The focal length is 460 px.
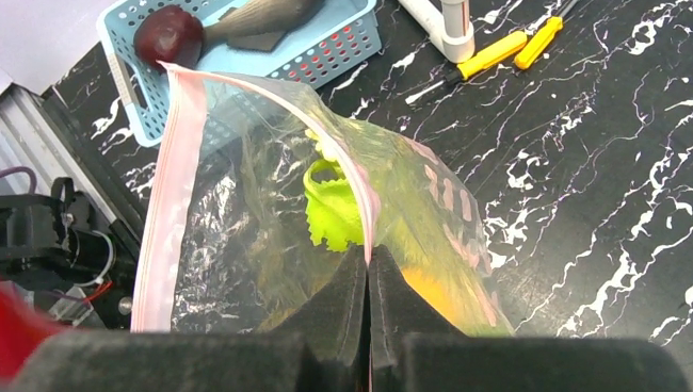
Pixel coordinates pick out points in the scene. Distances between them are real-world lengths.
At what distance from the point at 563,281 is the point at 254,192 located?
0.336 m

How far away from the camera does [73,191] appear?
0.594 meters

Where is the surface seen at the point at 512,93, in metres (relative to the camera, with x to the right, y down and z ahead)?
(0.179, -0.111, 0.486)

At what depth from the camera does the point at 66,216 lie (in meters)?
0.491

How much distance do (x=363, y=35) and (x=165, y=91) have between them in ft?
0.864

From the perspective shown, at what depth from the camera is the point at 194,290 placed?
194 mm

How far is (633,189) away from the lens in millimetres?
425

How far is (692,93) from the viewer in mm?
433

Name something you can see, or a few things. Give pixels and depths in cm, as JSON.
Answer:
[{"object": "zipper", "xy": [159, 222], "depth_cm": 19.3}, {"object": "zip-top bag", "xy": [241, 243], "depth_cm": 20.5}]

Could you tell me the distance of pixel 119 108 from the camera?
63.6 centimetres

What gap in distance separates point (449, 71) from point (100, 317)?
490 millimetres

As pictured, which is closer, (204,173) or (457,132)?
(204,173)

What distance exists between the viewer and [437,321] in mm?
84

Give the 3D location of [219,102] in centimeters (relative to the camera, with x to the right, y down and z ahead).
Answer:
(-5.1, -3.8, 19.1)

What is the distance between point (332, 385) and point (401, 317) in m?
0.041

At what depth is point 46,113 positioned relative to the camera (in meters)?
0.678

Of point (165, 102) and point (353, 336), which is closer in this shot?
point (353, 336)

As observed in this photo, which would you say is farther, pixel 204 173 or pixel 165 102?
pixel 165 102
